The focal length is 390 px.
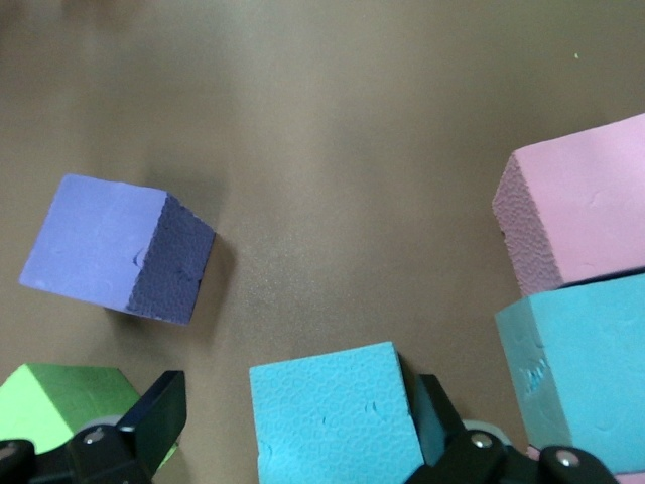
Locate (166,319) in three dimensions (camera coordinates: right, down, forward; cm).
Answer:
(-8.2, 3.7, 20.1)

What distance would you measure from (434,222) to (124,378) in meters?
0.20

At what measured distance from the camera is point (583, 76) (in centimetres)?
23.2

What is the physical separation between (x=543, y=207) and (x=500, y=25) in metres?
0.16

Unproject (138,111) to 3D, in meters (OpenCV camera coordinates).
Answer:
(-0.133, -0.096, 0.276)

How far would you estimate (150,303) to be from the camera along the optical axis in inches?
7.28

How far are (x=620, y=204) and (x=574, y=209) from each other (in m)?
0.02

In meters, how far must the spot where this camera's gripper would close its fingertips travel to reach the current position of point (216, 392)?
0.07

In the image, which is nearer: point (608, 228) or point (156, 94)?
point (608, 228)

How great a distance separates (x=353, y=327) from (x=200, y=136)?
162mm

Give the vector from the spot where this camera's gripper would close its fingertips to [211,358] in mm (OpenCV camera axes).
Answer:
(-53, -1, 51)

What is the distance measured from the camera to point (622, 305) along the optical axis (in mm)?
139

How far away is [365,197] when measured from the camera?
0.755 feet

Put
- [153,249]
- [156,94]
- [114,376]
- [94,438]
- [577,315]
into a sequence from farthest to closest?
1. [156,94]
2. [114,376]
3. [153,249]
4. [577,315]
5. [94,438]

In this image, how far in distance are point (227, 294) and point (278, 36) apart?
0.611 ft

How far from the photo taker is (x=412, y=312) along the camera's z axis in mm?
206

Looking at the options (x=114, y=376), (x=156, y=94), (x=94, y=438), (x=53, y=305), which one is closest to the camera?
(x=94, y=438)

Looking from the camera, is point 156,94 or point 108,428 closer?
point 108,428

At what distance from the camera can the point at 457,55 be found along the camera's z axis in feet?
0.82

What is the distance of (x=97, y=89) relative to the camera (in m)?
0.29

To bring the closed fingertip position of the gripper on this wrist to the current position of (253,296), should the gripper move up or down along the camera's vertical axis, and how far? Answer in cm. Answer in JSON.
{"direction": "up", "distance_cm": 3.4}

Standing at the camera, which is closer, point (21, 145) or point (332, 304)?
point (332, 304)

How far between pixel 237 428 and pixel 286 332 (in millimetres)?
55

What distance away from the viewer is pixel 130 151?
0.873 ft

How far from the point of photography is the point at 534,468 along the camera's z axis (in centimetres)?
10.0

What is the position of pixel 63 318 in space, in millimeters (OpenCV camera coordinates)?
(-159, 44, 236)

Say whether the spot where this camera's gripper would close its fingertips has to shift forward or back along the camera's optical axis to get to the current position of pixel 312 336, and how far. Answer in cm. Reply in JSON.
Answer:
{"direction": "forward", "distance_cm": 4.6}
